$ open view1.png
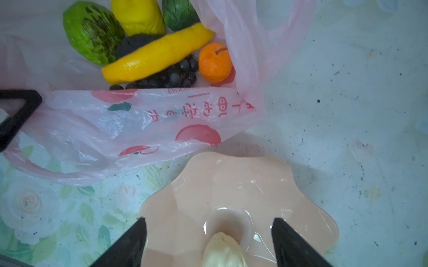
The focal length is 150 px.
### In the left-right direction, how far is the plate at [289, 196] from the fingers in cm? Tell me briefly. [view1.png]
Roughly 10.9cm right for the plate at [289, 196].

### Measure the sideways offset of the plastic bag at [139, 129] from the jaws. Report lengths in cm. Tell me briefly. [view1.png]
Roughly 8.7cm left.

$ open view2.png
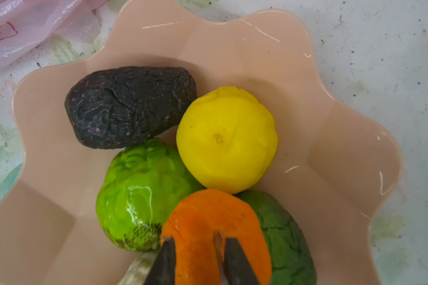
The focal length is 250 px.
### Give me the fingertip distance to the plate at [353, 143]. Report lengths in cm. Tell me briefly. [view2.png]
It's 12.2cm.

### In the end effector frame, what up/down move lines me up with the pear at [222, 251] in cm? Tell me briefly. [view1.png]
It's 11.7cm down.

